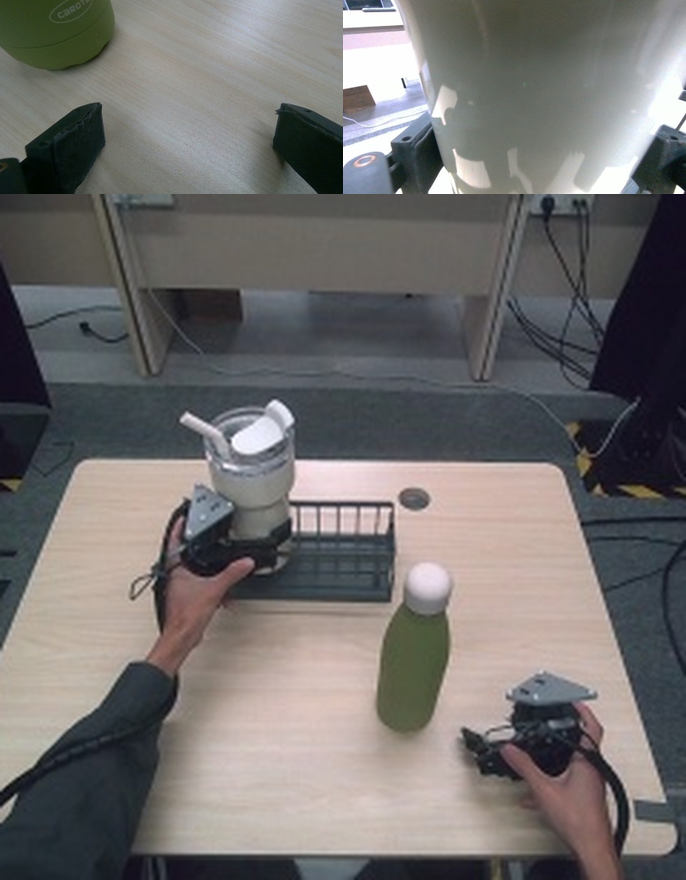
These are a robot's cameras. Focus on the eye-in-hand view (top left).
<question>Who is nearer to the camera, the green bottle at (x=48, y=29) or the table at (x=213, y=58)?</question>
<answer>the green bottle</answer>
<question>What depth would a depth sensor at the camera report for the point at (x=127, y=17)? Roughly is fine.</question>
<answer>14 cm</answer>
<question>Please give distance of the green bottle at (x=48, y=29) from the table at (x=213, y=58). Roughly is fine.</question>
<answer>10 cm</answer>
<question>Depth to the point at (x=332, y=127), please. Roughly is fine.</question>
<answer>6 cm</answer>
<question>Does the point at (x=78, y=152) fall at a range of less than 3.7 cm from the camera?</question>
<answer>no</answer>
